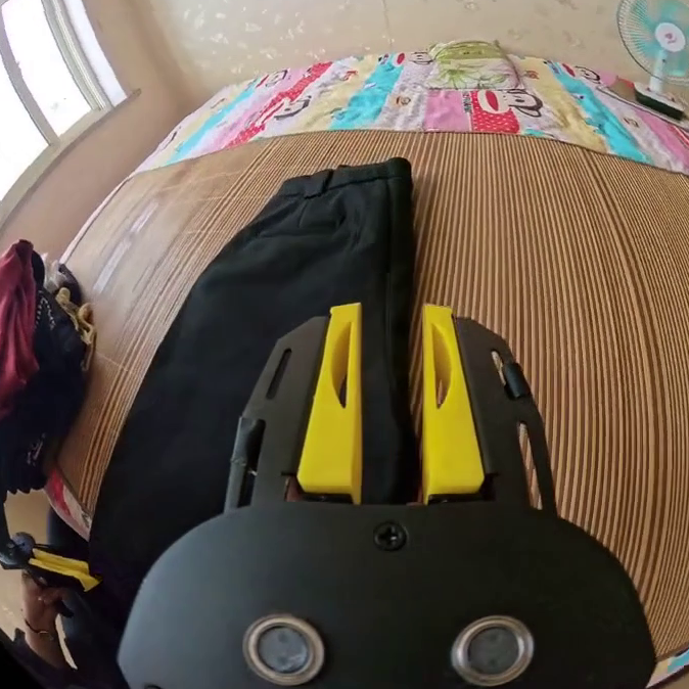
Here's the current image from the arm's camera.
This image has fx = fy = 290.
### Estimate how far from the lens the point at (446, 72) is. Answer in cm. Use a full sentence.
Measured from the camera, the point at (446, 72) is 56 cm away.

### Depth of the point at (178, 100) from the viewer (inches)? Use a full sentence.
The range from the camera to the point at (178, 100) is 43 in.

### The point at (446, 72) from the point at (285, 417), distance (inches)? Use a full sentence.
The actual distance between the point at (446, 72) and the point at (285, 417) is close to 39 in.

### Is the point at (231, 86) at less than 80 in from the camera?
yes

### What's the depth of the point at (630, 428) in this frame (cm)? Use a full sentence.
Looking through the camera, the point at (630, 428) is about 18 cm away.

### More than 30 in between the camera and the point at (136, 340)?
no

